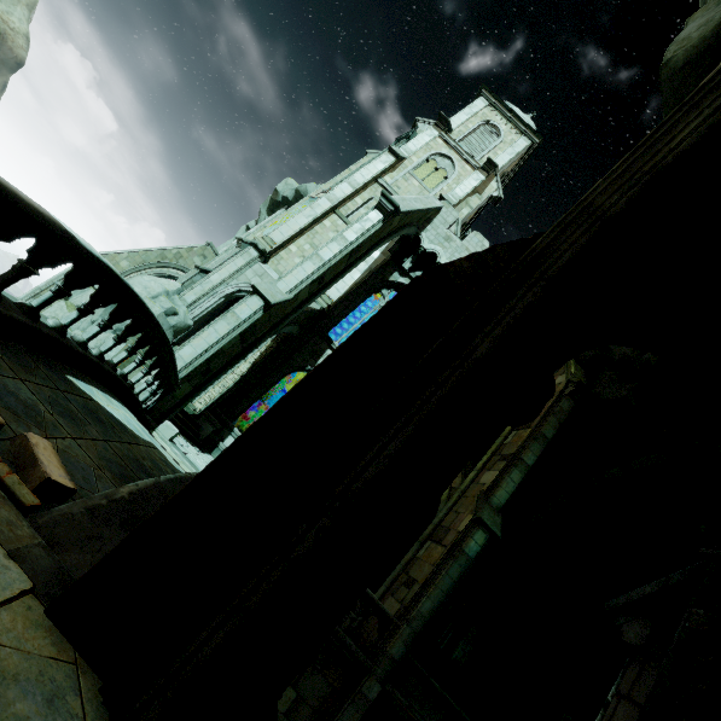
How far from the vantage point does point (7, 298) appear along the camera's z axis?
493cm

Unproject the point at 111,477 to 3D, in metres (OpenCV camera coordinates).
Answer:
(-2.80, 1.31, 4.28)

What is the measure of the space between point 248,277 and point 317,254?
20.6 feet

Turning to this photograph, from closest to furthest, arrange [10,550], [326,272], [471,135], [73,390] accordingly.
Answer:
[10,550]
[73,390]
[326,272]
[471,135]

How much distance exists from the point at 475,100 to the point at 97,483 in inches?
1273

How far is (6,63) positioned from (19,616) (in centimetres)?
7269

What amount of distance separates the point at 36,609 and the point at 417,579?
39.2ft

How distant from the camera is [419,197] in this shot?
1873cm

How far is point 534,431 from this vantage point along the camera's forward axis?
13.9 m

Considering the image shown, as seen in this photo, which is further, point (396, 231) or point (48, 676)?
point (396, 231)

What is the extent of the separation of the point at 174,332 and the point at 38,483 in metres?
15.3

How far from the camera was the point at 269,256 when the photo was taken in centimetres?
1950

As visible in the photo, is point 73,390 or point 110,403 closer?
point 73,390

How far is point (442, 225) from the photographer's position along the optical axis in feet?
68.8

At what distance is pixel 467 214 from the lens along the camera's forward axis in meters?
24.2

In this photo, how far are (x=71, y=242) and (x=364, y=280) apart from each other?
1639cm

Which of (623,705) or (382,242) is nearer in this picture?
(623,705)

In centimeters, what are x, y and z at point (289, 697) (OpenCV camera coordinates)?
(-182, 853, 979)

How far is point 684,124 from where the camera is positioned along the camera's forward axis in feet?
9.10

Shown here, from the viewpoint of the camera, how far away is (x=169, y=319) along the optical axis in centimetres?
1674

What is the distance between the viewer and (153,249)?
23244 millimetres

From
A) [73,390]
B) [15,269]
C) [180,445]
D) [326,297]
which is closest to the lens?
[15,269]

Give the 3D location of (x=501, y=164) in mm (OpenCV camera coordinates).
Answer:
(9423, -13164, 26085)
